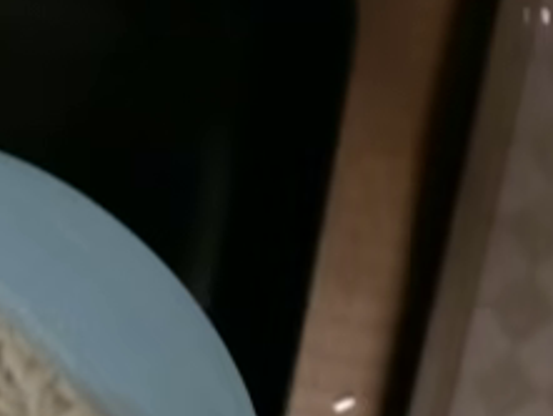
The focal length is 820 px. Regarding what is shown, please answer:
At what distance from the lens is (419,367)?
0.558 ft

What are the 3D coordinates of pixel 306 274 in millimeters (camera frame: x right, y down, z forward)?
(6, 14, 166)

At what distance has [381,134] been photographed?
168 millimetres

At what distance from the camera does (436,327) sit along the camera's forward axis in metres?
0.170

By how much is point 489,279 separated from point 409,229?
0.021 m

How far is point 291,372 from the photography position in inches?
6.54

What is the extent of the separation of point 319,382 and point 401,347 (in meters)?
0.019

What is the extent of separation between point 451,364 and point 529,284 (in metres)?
0.024

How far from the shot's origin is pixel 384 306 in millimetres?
170

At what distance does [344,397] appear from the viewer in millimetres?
169

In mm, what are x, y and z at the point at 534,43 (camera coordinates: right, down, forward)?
(53, -33, 171)

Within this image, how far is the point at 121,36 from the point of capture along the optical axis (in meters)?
0.157

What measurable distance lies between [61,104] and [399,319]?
0.265ft

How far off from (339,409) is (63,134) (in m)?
0.079

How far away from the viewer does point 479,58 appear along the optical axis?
0.558 feet

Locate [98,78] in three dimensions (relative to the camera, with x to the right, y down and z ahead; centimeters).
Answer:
(-3.4, -2.4, 15.7)

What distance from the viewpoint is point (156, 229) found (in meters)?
0.161
